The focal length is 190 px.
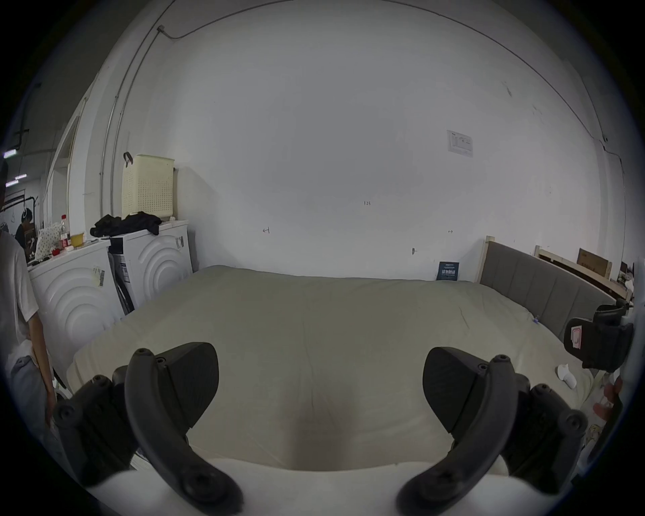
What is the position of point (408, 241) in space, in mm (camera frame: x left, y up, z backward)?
(-561, 114, -1163)

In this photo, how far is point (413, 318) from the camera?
719 mm

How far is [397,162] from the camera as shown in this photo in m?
1.036

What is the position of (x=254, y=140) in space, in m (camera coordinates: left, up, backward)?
(0.456, 0.790, -1.062)

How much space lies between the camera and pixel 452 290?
97.4 cm

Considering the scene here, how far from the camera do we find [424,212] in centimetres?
110.5

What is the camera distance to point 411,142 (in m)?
0.988

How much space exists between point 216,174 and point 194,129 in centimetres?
49.6

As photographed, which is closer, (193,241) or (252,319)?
(252,319)

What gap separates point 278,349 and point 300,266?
0.756 meters

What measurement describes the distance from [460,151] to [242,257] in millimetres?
1728

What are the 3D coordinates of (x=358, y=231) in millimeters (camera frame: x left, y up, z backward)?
(-226, 169, -1175)

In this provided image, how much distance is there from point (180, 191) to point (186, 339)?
126.2 cm

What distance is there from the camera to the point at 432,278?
121.2 cm

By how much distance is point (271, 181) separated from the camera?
3.718 ft

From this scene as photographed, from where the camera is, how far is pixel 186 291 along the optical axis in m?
0.835

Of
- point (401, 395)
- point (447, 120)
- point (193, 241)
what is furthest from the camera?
point (193, 241)

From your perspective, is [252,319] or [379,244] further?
[379,244]

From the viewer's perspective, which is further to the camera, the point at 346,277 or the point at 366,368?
the point at 346,277

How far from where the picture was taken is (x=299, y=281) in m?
1.095

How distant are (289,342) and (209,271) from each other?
2.792 feet

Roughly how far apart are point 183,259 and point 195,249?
217mm

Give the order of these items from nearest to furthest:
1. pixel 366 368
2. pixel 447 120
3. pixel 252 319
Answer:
pixel 366 368 → pixel 252 319 → pixel 447 120
